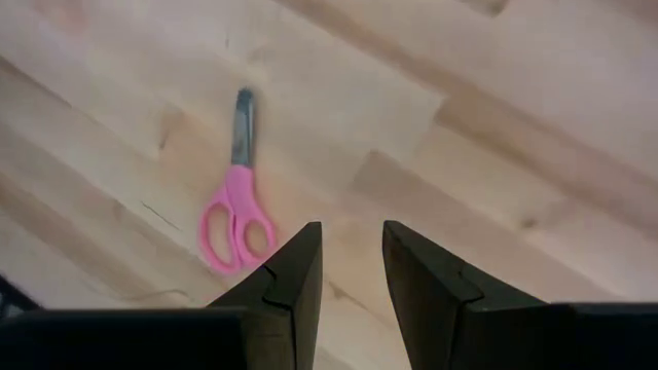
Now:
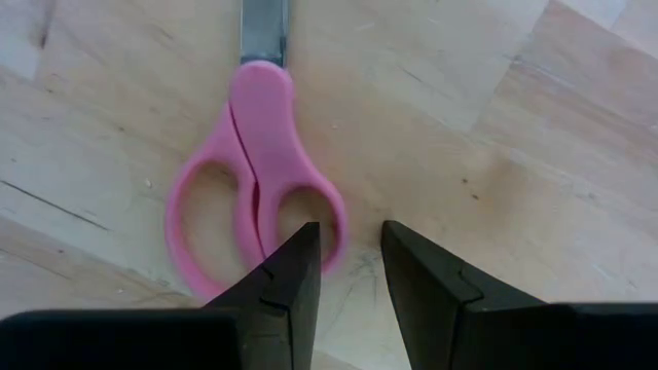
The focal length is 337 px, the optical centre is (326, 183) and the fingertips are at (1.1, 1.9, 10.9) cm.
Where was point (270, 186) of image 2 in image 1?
[241, 219]
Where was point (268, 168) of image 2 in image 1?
[240, 211]
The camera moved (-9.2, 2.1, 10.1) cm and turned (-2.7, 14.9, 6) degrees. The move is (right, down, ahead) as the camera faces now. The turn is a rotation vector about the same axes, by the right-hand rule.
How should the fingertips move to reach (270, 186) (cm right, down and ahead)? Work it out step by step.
In image 1: (241, 219)
Lens distortion: small
With the camera's turn undone = (241, 219) rotated by (2.7, -14.9, -6) degrees = (144, 220)
Disparity in x = 144 - 270 = -126 px
Pixels from centre = 144 - 326 = -182 px
Depth = (focal length × move right - pixels from centre × move ahead) / disparity = (337 × (-9.2) - (-182) × 10.1) / (-126) = (-3100.4 - (-1838.2)) / (-126) = -1262.2 / (-126) = 10.0 cm
Right of the camera = (x - centre x) × depth / focal length = (270 - 326) × 10.0 / 337 = -1.7 cm
Down from the camera = (y - centre y) × depth / focal length = (186 - 183) × 10.0 / 337 = 0.1 cm
From the fingertips = (right, down, depth) - fingertips = (-1.7, 0.1, 10.0) - (1.1, 1.9, 10.9) = (-2.8, -1.8, -0.9) cm
Between the fingers? no
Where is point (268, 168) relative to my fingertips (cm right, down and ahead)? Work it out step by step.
In image 1: (240, 211)
Lens distortion: small
With the camera's turn undone = (240, 211) rotated by (2.7, -14.9, -6) degrees = (141, 212)
Disparity in x = 141 - 268 = -127 px
Pixels from centre = 141 - 326 = -185 px
Depth = (focal length × move right - pixels from centre × move ahead) / disparity = (337 × (-9.2) - (-185) × 10.1) / (-127) = (-3100.4 - (-1868.5)) / (-127) = -1231.9 / (-127) = 9.7 cm
Right of the camera = (x - centre x) × depth / focal length = (268 - 326) × 9.7 / 337 = -1.7 cm
Down from the camera = (y - centre y) × depth / focal length = (168 - 183) × 9.7 / 337 = -0.4 cm
From the fingertips = (right, down, depth) - fingertips = (-1.7, -0.4, 9.7) - (1.1, 1.9, 10.9) = (-2.8, -2.3, -1.2) cm
Between the fingers? no
